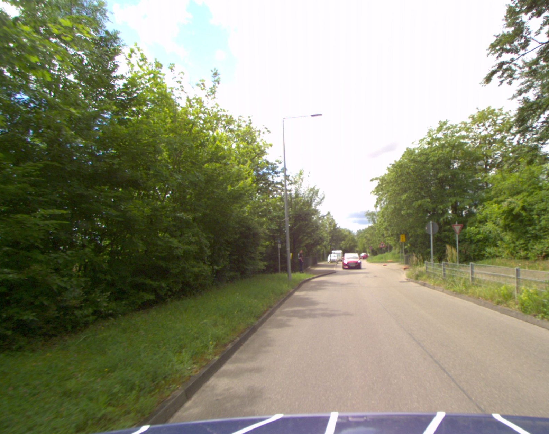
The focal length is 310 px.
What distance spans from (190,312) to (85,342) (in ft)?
8.10

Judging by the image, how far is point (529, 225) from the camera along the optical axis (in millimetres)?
15901

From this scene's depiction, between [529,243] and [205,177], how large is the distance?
1764 cm

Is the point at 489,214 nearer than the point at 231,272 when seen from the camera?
No

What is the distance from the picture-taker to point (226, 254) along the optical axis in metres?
13.1

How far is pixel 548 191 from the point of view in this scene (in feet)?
49.5

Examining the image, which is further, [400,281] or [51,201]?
[400,281]

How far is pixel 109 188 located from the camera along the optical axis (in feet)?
23.8

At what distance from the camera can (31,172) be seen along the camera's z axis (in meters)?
5.83

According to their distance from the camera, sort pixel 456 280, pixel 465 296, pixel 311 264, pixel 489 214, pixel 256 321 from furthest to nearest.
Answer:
pixel 311 264
pixel 489 214
pixel 456 280
pixel 465 296
pixel 256 321

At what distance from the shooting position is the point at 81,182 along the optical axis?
681 cm

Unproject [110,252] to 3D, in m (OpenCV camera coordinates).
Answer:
(-3.84, 0.93, 8.57)

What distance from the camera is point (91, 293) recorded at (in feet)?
23.9

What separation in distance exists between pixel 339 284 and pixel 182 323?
34.3 feet

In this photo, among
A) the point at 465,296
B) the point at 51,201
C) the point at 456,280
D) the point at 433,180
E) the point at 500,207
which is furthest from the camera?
the point at 433,180

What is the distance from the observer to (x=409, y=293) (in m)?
11.0

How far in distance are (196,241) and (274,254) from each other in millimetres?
19053

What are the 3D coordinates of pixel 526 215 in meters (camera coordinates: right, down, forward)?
(13.99, -0.23, 15.25)

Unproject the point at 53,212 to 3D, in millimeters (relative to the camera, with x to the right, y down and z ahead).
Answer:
(-3509, -12, 6044)

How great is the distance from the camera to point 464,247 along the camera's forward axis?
21807 mm

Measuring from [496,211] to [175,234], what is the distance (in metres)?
21.1

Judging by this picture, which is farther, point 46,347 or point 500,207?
point 500,207

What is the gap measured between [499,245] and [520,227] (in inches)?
148
